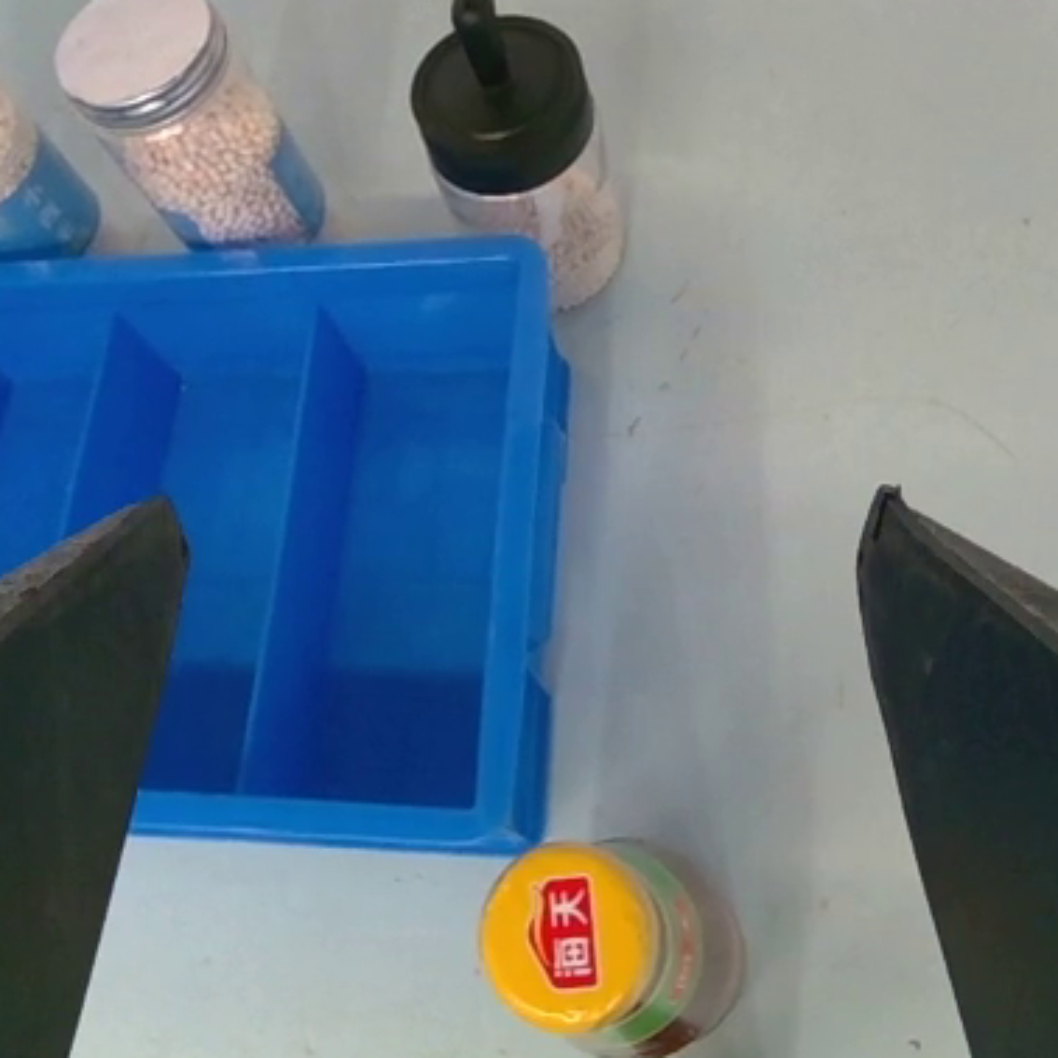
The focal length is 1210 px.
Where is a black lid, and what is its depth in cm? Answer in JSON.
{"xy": [496, 85], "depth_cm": 40.9}
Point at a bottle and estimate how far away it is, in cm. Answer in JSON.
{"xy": [611, 947], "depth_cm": 21.8}
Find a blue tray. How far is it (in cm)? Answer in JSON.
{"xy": [314, 387], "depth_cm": 44.1}
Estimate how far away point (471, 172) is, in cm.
41.7
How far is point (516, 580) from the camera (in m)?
0.36
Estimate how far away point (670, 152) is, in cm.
52.1
